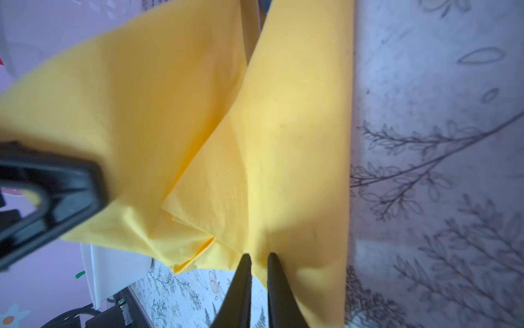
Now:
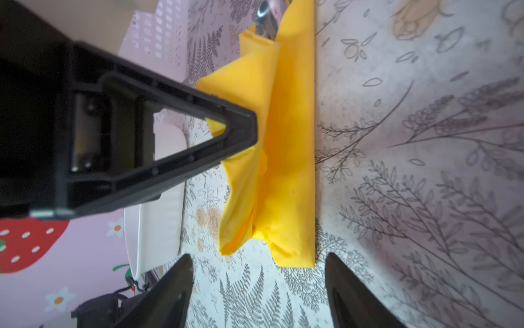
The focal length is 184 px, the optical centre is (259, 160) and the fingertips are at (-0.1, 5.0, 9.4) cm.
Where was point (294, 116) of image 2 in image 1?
[310, 110]
